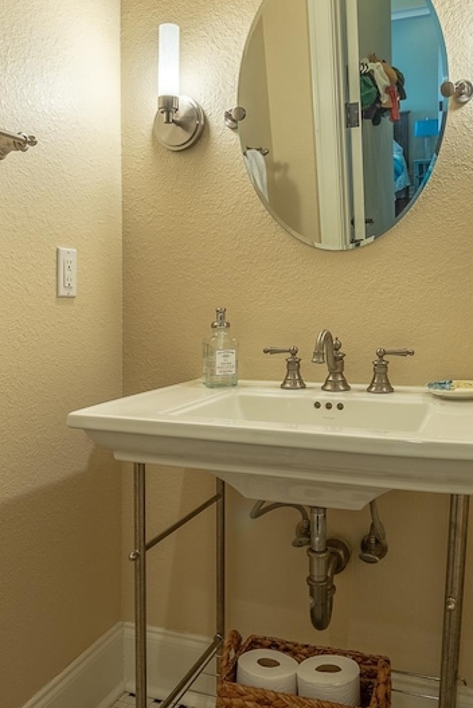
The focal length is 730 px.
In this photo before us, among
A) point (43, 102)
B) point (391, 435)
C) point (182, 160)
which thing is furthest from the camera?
point (182, 160)

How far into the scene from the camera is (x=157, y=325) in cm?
185

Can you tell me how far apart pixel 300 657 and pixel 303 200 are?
992 mm

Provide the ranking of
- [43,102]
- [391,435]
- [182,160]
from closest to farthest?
[391,435], [43,102], [182,160]

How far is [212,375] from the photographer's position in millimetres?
1660

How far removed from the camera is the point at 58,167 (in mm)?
1572

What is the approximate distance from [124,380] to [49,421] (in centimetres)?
33

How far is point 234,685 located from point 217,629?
406 mm

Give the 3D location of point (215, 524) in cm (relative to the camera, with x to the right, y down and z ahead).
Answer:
(-6, 42, 186)

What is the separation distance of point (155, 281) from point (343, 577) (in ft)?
2.70

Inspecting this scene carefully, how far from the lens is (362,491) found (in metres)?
1.22

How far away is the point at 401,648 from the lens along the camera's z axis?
1.73 meters

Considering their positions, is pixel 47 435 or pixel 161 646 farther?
pixel 161 646

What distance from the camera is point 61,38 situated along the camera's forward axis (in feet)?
5.10

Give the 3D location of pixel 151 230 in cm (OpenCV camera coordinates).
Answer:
(-22, -32, 182)

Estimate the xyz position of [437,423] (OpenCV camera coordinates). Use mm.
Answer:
(329, 111, 1252)

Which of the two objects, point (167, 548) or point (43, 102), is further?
point (167, 548)

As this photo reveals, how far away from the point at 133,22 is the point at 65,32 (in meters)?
0.28

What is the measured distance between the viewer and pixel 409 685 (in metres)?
1.71

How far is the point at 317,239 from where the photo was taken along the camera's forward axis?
1672 millimetres

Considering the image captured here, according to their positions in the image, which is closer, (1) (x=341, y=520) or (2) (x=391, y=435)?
(2) (x=391, y=435)

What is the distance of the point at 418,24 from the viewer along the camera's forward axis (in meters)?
1.53

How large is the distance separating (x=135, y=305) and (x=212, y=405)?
469mm
